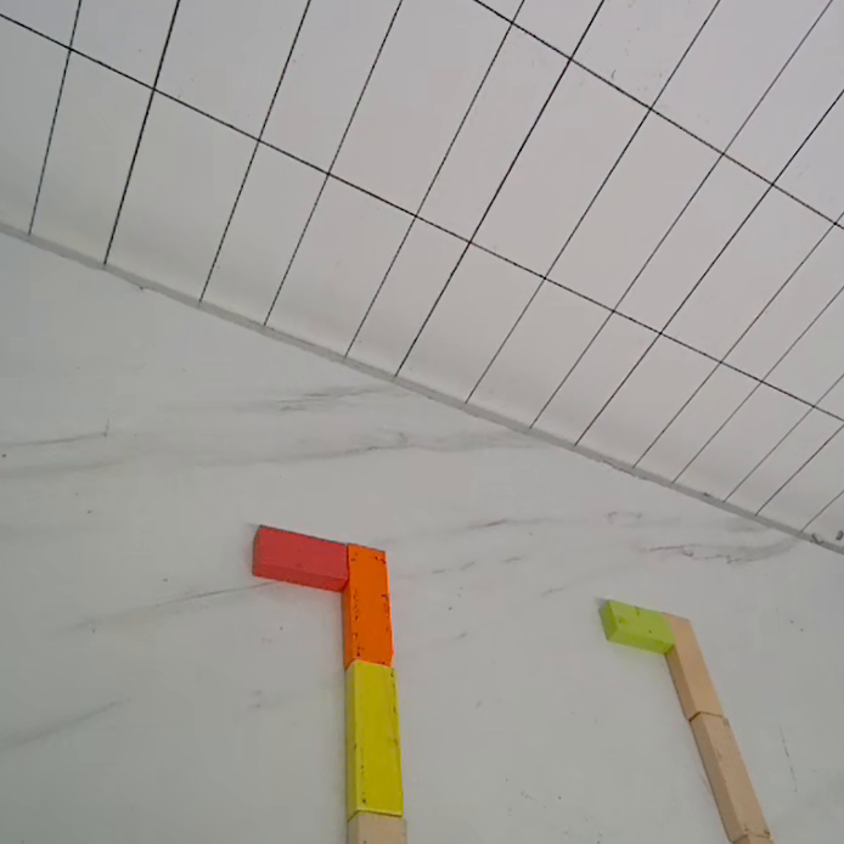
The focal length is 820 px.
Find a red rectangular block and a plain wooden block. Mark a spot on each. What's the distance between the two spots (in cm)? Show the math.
Red rectangular block: pixel (302, 560), depth ≈ 52.7 cm
Plain wooden block: pixel (375, 833), depth ≈ 43.2 cm
Difference across the image ≈ 13.6 cm
Depth difference = 52.7 - 43.2 = 9.5 cm
Total distance = sqrt(difference across the image^2 + depth difference^2) = sqrt(13.6^2 + 9.5^2) = 16.6 cm
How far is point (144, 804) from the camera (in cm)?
39.7
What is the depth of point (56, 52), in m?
0.56
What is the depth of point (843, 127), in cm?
66.5
